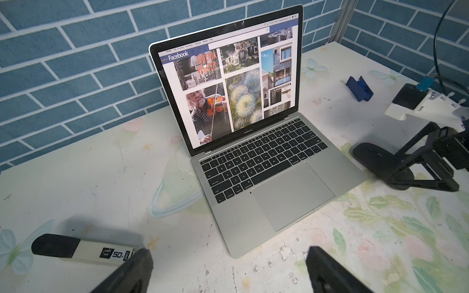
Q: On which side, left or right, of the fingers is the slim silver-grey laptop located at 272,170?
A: right
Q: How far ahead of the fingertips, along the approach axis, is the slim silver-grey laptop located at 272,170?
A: 23.7 centimetres
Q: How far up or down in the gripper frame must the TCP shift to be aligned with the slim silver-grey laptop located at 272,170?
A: 9.4 centimetres down
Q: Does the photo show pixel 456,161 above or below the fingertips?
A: above
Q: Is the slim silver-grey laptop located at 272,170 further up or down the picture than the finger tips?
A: up
